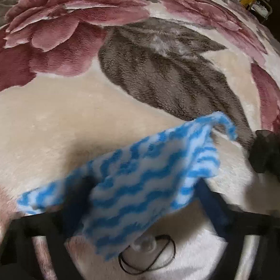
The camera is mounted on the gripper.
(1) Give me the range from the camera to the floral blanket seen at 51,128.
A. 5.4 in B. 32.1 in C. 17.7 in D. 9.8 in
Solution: A
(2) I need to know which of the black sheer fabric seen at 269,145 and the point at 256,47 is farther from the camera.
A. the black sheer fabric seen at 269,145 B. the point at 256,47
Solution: B
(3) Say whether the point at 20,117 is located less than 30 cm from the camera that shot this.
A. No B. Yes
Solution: B
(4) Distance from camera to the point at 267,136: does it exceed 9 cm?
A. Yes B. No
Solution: A
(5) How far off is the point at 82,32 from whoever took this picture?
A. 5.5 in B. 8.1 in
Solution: B
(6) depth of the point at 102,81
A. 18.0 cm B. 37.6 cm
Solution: A
